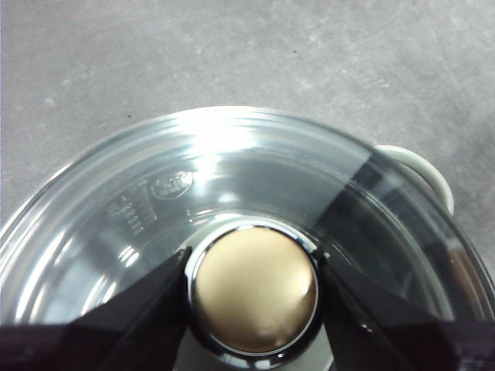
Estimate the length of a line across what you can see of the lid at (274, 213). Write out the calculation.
Actual span ≈ 20.9 cm
Edge pixels: (14, 216), (444, 212)
Span in the image = sqrt((444 - 14)^2 + (216 - 212)^2) = 430 px
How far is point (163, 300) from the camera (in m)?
0.094
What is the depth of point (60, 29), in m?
0.453
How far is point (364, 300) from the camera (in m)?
0.088
